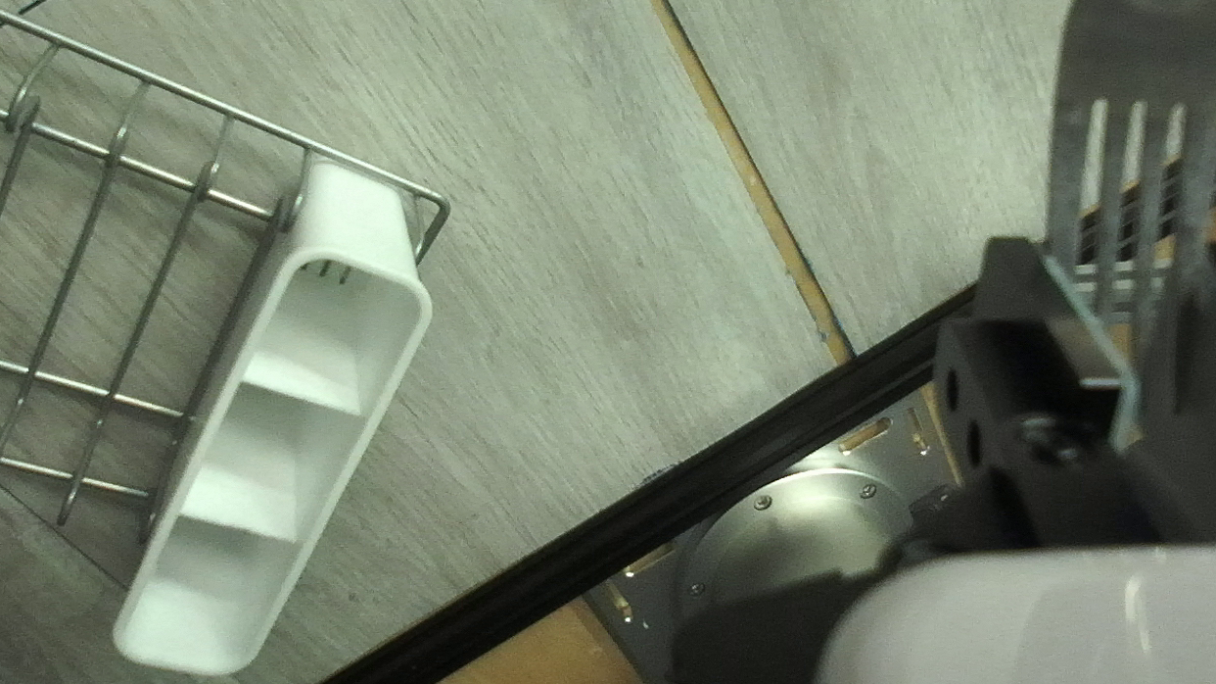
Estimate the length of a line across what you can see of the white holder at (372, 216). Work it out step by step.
True size ≈ 17.4 cm
Edge pixels: (158, 666), (396, 188)
Size in the image = sqrt((396 - 158)^2 + (666 - 188)^2) = 534 px
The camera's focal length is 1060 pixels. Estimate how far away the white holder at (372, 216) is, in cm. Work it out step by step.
Distance = focal length * true size / size in the image = 1060 * 17.4 / 534 = 34.5 cm
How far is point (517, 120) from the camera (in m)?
0.398
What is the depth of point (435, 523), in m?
0.470
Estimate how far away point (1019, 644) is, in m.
0.074
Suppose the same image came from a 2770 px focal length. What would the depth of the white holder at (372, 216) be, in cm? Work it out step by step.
Distance = focal length * true size / size in the image = 2770 * 17.4 / 534 = 90.3 cm
